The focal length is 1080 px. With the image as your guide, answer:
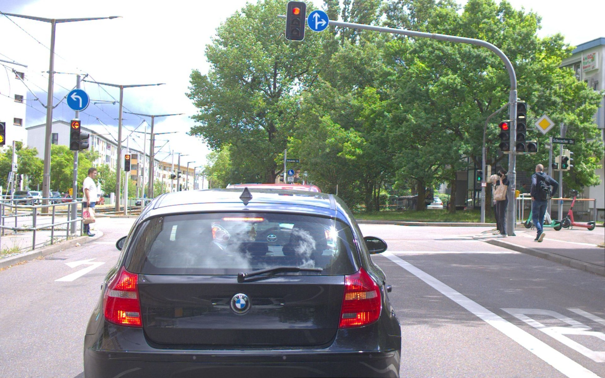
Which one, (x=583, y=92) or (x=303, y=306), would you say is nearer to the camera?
(x=303, y=306)

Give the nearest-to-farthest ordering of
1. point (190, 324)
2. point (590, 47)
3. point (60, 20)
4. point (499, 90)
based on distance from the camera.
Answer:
1. point (190, 324)
2. point (60, 20)
3. point (499, 90)
4. point (590, 47)

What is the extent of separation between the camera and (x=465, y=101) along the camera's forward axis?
66.0 meters

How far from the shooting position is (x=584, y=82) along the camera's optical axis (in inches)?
2306

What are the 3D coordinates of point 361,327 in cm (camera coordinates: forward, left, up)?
(541, -31, -71)

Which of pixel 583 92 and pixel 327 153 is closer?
pixel 583 92

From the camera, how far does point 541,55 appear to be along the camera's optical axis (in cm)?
5848

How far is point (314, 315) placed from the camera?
542 centimetres

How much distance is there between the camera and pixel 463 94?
6597cm

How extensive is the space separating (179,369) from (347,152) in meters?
61.6

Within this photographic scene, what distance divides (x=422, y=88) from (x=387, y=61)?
33.4ft

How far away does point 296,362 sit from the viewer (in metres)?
5.31

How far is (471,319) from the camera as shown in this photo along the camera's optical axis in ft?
38.9

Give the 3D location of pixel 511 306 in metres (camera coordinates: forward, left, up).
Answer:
(13.28, -2.59, -1.49)

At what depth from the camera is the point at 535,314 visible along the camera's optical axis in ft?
41.1

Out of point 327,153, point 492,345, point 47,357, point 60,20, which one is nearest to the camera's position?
point 47,357

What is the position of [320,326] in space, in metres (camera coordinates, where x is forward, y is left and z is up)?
(5.33, -0.10, -0.69)

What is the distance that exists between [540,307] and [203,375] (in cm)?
874

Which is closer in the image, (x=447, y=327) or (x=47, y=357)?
(x=47, y=357)

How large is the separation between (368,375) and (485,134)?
52117 millimetres

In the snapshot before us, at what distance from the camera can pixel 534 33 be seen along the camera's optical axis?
55798mm

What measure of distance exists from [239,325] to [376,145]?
58479 millimetres

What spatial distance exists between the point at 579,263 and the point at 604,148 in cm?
3859
